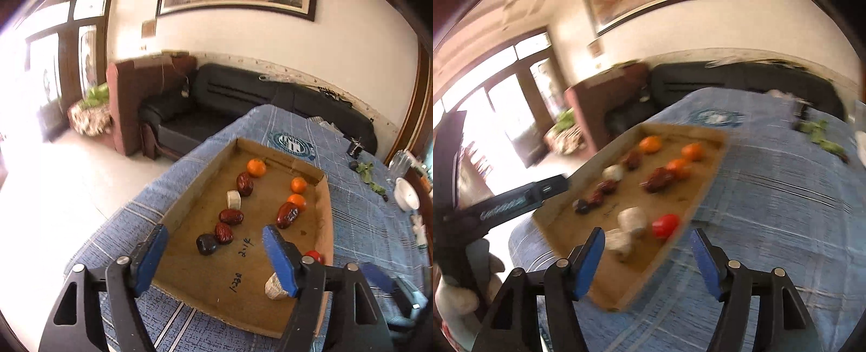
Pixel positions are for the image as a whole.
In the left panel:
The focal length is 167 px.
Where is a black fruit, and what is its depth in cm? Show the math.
Pixel: (207, 244)
Opposite edges: (197, 248), (217, 240)
Span in pixels = sqrt((217 - 197)**2 + (248 - 240)**2) = 22 px
True span ~ 2.3 cm
Distance from the camera = focal length * true span / span in pixels = 167 * 2.3 / 22 = 17.5 cm
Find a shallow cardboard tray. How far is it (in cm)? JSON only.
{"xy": [195, 276], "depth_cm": 16.2}
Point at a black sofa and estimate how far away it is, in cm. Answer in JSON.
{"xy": [217, 108], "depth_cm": 141.3}
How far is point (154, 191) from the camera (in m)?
0.24
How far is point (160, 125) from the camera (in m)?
1.19
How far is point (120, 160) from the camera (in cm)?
143.1
